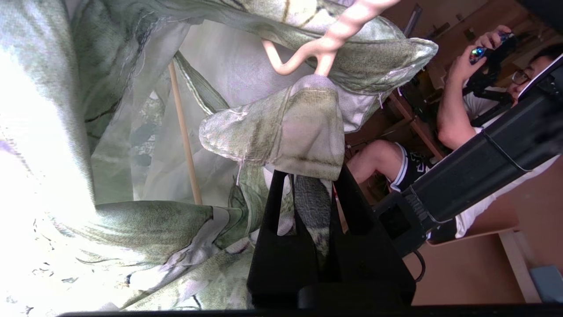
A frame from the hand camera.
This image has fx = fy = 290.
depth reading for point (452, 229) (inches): 42.5
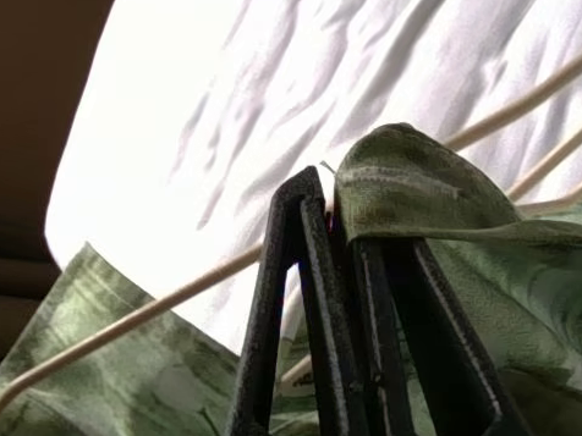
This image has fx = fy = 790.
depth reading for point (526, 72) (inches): 17.4
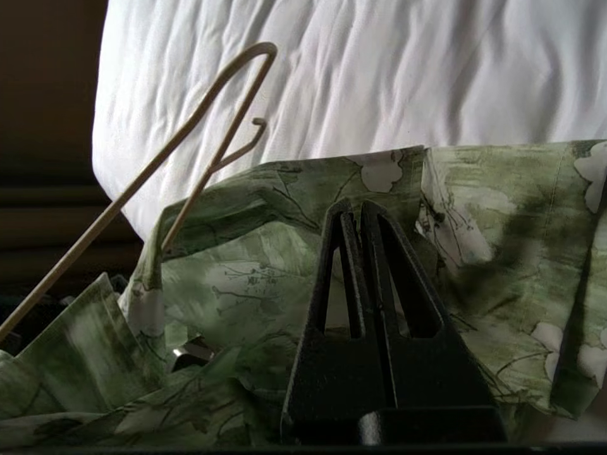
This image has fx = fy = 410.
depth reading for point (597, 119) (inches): 8.9
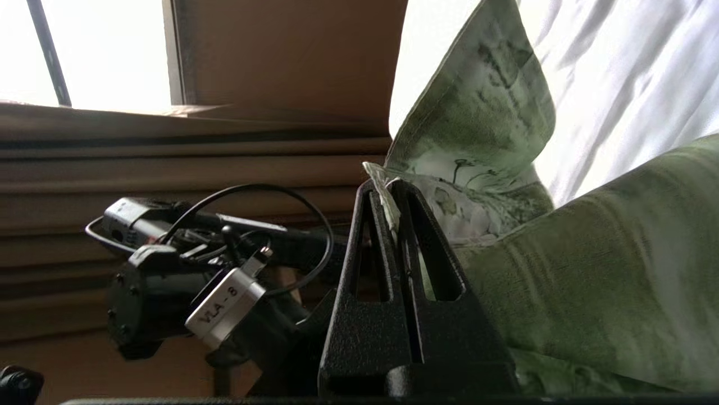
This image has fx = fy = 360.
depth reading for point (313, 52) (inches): 53.5
